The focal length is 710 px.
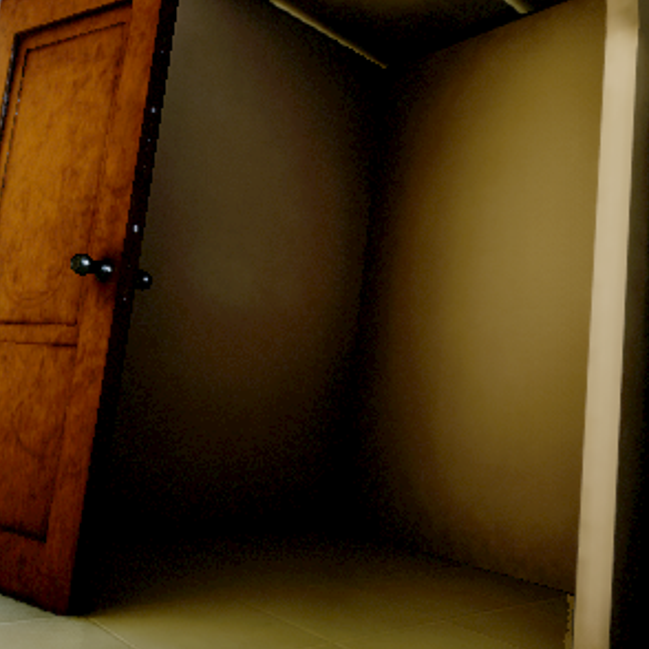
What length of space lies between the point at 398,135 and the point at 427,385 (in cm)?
151

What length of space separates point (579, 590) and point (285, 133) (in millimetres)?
2757

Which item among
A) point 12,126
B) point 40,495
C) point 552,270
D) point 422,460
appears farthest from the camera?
point 422,460

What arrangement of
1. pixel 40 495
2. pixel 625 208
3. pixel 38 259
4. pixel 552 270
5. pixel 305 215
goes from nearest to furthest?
pixel 625 208, pixel 40 495, pixel 38 259, pixel 552 270, pixel 305 215

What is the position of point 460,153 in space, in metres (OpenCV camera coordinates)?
(0.74, -0.93, 3.74)

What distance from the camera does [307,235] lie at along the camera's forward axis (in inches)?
154

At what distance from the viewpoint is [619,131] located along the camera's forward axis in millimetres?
2009

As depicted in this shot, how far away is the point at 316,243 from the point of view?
3.95 m

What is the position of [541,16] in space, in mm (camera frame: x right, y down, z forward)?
(1107, -1559, 3468)

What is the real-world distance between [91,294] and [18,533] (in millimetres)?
767

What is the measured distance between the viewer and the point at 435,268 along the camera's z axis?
3.74 metres

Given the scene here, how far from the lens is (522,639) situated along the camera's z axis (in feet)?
7.23

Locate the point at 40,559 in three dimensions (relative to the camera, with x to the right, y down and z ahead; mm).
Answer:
(-824, 686, 2147)

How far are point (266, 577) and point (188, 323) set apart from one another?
49.9 inches

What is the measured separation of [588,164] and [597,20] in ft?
2.32

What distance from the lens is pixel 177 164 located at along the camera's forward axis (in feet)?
11.1

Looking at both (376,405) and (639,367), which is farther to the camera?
(376,405)

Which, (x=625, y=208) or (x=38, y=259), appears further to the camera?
(x=38, y=259)

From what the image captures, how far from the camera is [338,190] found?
4.06 meters

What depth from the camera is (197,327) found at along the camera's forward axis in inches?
136

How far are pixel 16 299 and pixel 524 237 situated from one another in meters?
2.22

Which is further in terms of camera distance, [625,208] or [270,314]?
[270,314]

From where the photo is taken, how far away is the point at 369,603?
8.09 feet
